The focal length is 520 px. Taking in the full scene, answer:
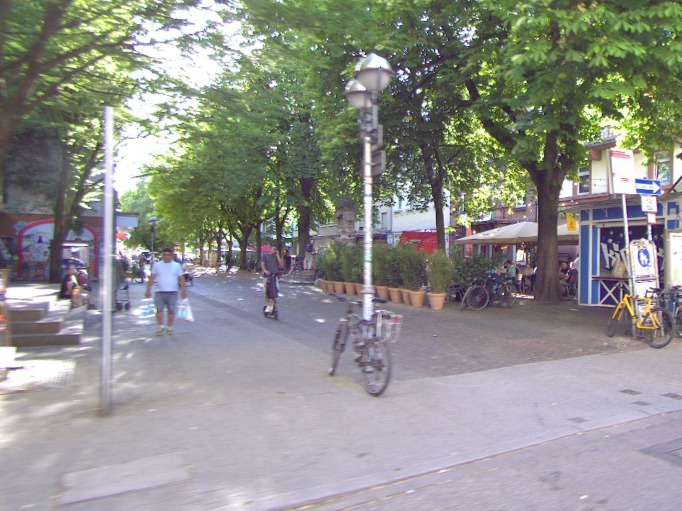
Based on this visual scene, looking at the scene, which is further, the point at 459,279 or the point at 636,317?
the point at 459,279

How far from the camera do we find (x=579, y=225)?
14.7 metres

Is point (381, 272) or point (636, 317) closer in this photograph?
point (636, 317)

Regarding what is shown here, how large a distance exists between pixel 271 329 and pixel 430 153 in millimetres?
12251

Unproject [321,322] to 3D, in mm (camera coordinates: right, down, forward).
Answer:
(-429, 1480, 12040)

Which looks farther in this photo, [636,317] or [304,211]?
[304,211]

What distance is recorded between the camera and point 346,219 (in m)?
30.7

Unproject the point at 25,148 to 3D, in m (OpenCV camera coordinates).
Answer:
(-16.55, -5.44, 29.55)

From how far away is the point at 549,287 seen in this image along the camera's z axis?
1582cm

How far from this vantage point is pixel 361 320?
245 inches

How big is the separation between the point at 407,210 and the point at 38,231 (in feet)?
93.0

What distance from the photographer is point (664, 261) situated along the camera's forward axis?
367 inches

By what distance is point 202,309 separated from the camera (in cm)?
1496

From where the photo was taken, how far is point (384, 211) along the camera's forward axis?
5114 centimetres

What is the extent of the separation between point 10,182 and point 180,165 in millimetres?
12644

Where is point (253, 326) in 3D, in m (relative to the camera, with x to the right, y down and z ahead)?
(-1.84, 1.47, 11.40)

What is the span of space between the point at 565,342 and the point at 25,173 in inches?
1159

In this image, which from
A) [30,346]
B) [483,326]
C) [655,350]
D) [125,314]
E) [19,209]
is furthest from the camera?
[19,209]

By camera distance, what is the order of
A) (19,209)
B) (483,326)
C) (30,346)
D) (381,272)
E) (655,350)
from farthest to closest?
(19,209) → (381,272) → (483,326) → (30,346) → (655,350)

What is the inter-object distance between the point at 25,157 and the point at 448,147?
22.5m

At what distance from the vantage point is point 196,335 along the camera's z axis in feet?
32.5

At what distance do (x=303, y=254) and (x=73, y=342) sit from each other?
22.5 m

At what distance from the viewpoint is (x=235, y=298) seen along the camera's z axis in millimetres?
18255
